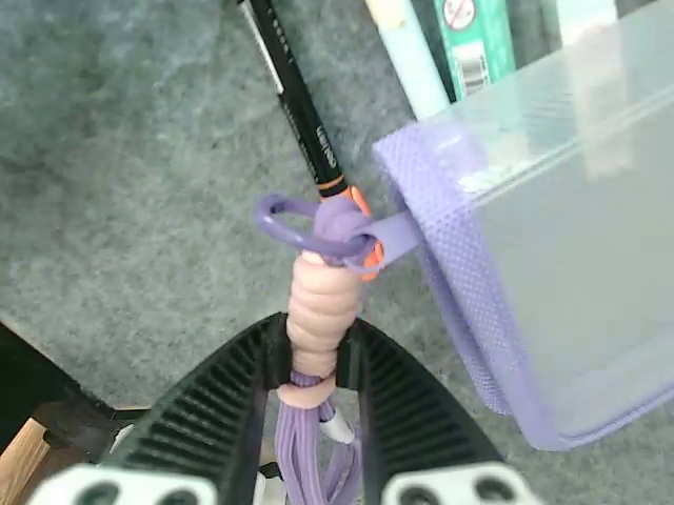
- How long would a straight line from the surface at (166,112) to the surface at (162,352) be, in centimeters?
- Around 12.0 centimeters.
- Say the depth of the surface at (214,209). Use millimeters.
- Somewhere near 191 millimeters.
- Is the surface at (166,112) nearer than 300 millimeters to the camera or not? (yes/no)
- yes
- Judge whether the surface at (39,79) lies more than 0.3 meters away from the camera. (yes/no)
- no
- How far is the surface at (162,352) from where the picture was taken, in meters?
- The camera is 0.233 meters from the surface at (162,352).
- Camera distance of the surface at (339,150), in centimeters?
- It's 17.6 centimeters away.
